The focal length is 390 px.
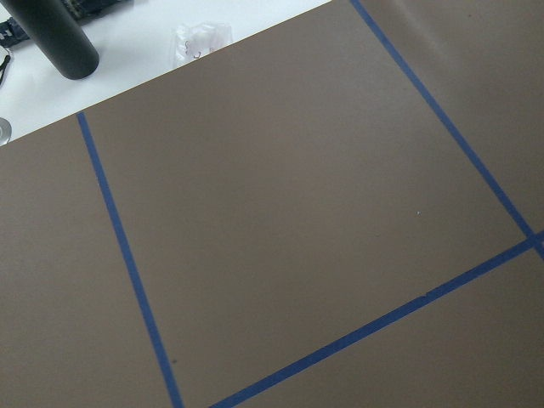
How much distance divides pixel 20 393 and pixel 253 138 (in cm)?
37.6

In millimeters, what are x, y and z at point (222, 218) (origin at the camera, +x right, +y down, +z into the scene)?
(-58, 14, 457)

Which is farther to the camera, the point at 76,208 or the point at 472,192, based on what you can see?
the point at 76,208

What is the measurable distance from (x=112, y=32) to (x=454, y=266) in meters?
0.66

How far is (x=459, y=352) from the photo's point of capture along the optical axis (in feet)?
1.29

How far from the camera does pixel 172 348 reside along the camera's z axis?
16.24 inches

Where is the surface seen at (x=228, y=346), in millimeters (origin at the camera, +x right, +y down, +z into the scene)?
(-45, 146, 410)

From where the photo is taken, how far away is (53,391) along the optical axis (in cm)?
40.7

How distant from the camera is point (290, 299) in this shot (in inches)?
16.57

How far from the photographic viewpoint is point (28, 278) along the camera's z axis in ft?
1.48

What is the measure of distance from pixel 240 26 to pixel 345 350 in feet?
1.80

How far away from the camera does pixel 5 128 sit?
640 millimetres

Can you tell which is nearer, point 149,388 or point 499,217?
point 149,388

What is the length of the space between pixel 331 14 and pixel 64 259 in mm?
467

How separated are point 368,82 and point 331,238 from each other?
0.21 metres

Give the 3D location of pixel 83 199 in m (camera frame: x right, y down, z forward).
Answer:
(-0.228, -0.008, 0.478)

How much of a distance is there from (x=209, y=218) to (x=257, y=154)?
0.319 ft

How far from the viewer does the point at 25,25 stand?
0.56 meters

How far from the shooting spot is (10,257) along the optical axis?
0.46 meters

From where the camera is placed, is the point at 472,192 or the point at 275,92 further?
the point at 275,92

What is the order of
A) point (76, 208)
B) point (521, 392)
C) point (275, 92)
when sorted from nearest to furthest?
point (521, 392) → point (76, 208) → point (275, 92)

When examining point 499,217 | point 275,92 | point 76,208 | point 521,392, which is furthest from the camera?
point 275,92

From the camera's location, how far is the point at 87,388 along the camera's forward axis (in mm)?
406
